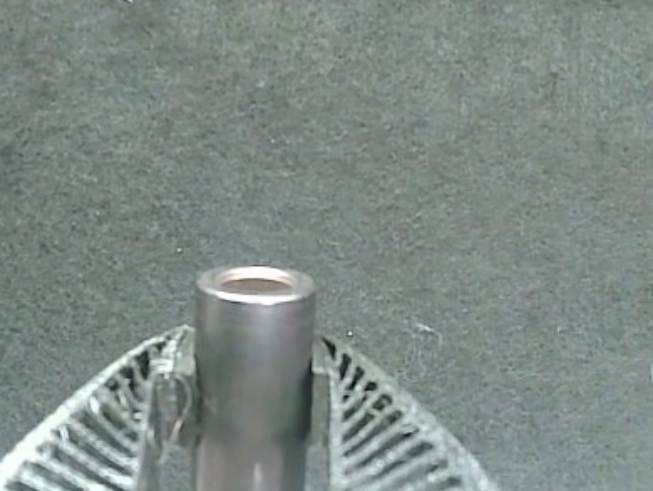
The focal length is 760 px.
Operator: What distance separates the upright sleeve @ (257, 416) from pixel (585, 133) (millimetres)?
Robot: Approx. 154 mm
Operator: If I'm looking through this camera, how far away is the upright sleeve @ (257, 416) (millimetres)?
Robot: Approx. 115 mm
Operator: Pixel (464, 2) is how far from the camera (millimetres)?
Robot: Approx. 241 mm
Operator: How far from pixel (109, 138) is pixel (509, 426) (millimetres)?
Robot: Approx. 147 mm
